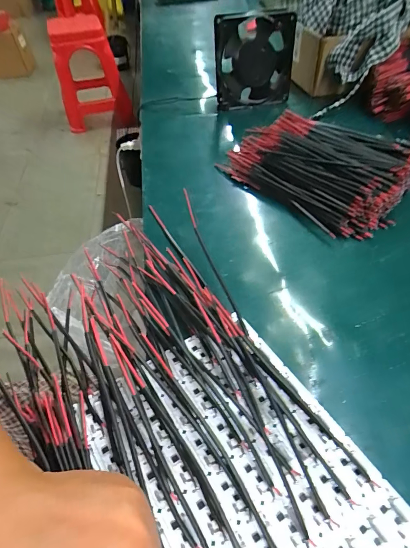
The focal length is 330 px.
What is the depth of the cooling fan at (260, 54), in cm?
52.8
